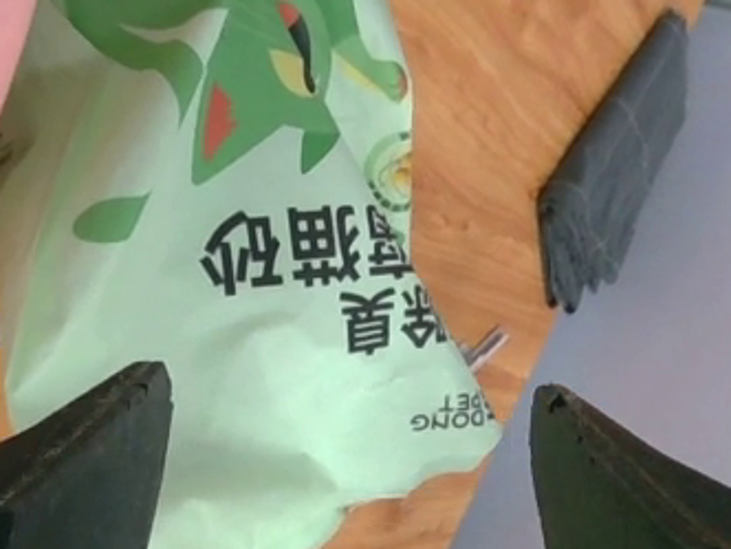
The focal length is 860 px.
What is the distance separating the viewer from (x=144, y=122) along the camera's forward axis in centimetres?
24.2

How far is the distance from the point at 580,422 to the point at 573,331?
0.843 meters

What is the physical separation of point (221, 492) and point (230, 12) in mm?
156

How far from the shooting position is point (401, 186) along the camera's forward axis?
0.367m

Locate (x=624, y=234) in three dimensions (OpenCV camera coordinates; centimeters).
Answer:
(26.4, -4.0, 88.5)

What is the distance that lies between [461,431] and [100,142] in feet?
0.580

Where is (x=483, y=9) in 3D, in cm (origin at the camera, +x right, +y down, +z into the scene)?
(7.9, -17.7, 58.0)

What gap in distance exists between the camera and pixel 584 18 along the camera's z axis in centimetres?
69.4

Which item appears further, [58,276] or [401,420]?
[401,420]

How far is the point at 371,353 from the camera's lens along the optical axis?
0.312m

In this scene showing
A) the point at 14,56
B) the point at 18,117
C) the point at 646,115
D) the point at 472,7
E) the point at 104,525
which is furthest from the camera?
the point at 646,115

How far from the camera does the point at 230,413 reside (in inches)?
11.21

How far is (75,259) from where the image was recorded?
0.231m

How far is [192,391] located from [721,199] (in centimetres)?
75.4

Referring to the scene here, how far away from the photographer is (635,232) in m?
0.921

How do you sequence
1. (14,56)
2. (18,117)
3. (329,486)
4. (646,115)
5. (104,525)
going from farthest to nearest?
(646,115)
(329,486)
(18,117)
(14,56)
(104,525)

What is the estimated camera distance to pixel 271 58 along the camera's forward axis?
0.960ft

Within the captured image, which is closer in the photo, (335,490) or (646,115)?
(335,490)

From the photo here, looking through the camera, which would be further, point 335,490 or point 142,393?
point 335,490

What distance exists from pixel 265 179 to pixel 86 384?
9.3 cm

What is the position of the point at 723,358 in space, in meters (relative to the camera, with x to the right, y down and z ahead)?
(0.356, 0.083, 0.858)

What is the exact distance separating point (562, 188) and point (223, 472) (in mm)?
535

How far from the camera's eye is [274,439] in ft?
0.978
